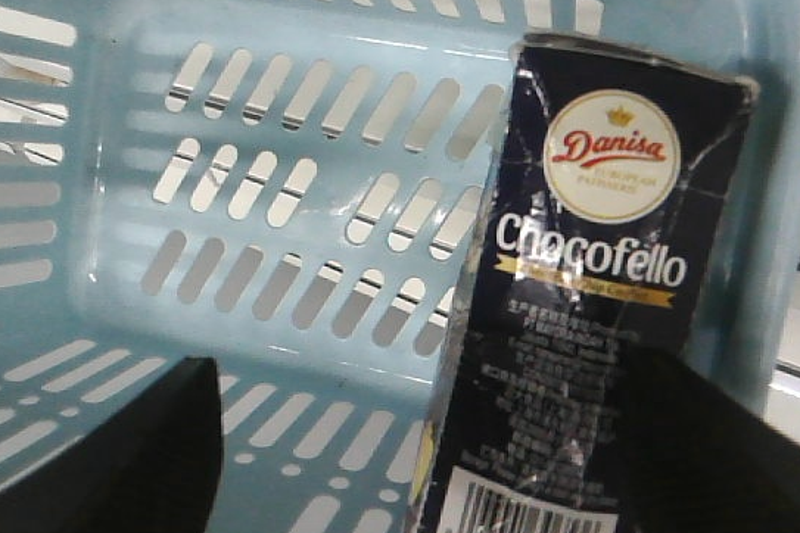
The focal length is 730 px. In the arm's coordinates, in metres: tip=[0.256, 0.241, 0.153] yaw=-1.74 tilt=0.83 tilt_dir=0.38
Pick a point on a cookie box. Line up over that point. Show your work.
Cookie box: at (594, 339)
Going straight down, the gripper lands at: (454, 412)
Offset right in the image ≈ 0.026 m
Offset up in the image ≈ 0.012 m
Image right, in the arm's axes = (cos(yaw), sin(yaw)) = (cos(-1.74), sin(-1.74)) = (-0.168, -0.986)
Image up, in the arm's axes = (-sin(yaw), cos(yaw)) = (0.986, -0.168)
Move = offset right · image right + offset up · image up = 0.026 · (-0.168, -0.986) + 0.012 · (0.986, -0.168) = (0.007, -0.028) m
New position = tip + move = (0.256, 0.241) + (0.007, -0.028) = (0.263, 0.213) m
Length of the move = √(0.007² + (-0.028)²) = 0.029 m
Lined up already (within 0.02 m)? 0.029 ≥ 0.02, so no
